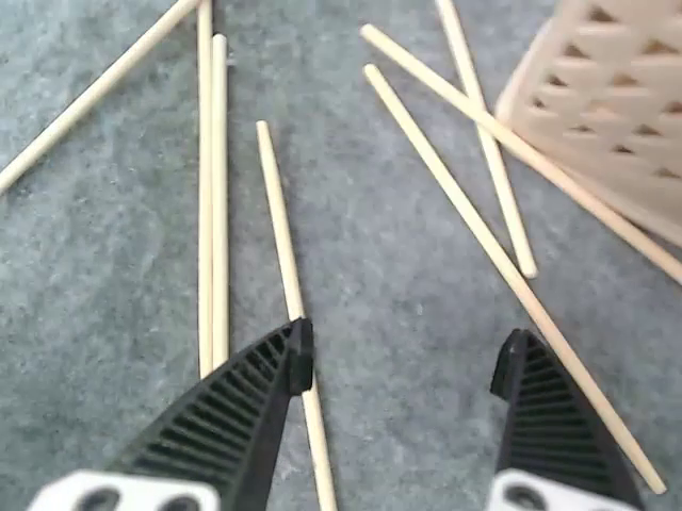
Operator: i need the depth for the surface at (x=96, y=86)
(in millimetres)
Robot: Its depth is about 209 millimetres.
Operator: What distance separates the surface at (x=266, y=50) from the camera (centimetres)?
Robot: It's 21 centimetres away.
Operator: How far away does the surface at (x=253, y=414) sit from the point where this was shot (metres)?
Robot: It's roughly 0.10 metres from the lens.
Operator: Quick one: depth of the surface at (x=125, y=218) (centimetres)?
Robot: I'd estimate 20 centimetres.
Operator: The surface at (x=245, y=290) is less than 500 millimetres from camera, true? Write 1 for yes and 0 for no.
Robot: 1
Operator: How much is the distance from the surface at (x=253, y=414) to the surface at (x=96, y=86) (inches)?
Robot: Looks like 7 inches.
